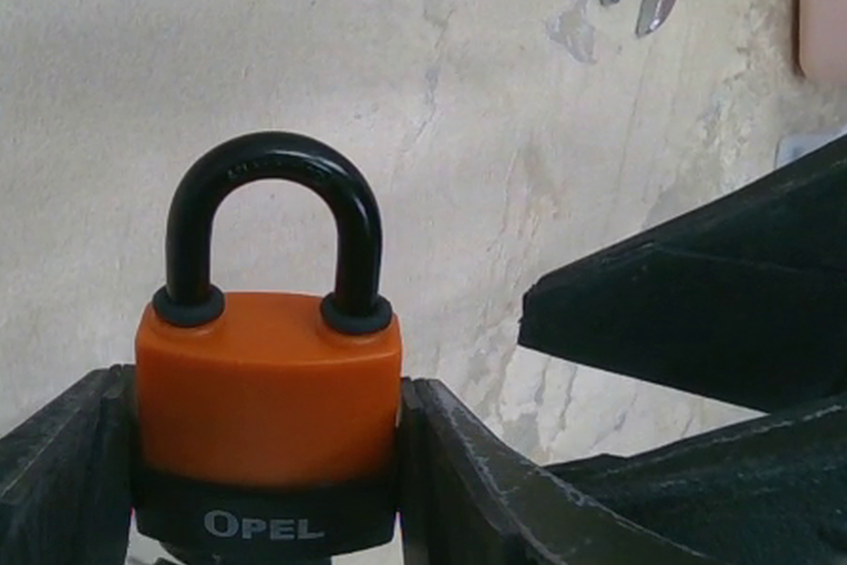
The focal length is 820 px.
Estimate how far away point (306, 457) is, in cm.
12.8
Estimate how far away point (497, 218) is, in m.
0.313
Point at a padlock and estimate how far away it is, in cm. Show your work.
Location: (264, 366)
Edges: (137, 348), (401, 352)
Apparent size = sqrt((401 - 137)**2 + (352 - 348)**2) = 264 px
Real size ~ 4.0 cm
Depth = focal length * real size / apparent size = 820 * 4.0 / 264 = 12.4 cm
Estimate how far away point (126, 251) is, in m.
0.226
